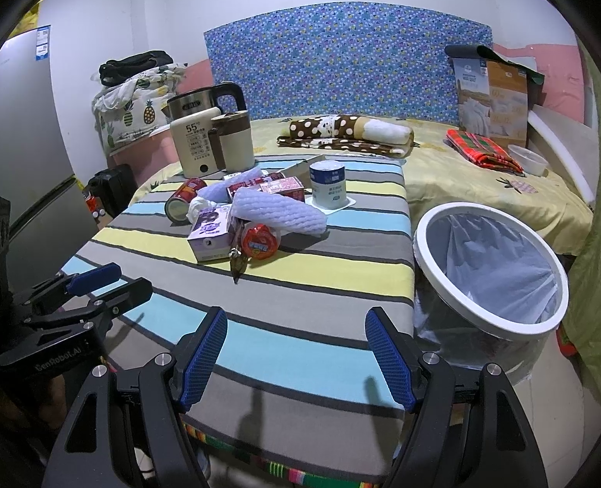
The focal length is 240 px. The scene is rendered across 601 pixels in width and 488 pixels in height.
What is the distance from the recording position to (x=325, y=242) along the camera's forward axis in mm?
275

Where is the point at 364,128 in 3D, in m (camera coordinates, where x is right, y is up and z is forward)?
(0.225, 0.404, 0.739)

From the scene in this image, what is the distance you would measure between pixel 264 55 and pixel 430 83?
1060 millimetres

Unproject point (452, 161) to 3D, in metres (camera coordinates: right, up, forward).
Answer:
(0.534, 0.293, 0.676)

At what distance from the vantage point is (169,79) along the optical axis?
0.950 meters

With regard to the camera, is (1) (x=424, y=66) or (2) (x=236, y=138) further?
(1) (x=424, y=66)

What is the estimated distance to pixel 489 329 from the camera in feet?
0.503

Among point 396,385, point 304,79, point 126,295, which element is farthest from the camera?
point 304,79

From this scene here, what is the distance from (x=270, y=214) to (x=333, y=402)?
0.180 metres

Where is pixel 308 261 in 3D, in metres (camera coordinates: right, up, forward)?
(0.009, -0.018, 0.254)

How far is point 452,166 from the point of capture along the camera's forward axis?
63.9 cm

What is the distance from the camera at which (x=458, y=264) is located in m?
0.349

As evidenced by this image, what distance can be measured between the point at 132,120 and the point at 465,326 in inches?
56.88

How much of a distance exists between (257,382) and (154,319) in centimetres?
13.0

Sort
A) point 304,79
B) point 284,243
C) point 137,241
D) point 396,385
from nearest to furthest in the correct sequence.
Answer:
point 396,385 → point 284,243 → point 137,241 → point 304,79

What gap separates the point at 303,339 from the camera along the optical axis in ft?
0.589

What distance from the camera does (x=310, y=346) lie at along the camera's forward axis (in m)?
0.174

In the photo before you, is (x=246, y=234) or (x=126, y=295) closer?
(x=126, y=295)

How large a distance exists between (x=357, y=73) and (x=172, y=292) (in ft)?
4.977

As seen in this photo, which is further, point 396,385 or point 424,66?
point 424,66

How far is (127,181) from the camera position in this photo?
39.29 inches

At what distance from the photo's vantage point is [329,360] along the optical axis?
6.37 inches

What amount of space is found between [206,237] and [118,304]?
14.0cm
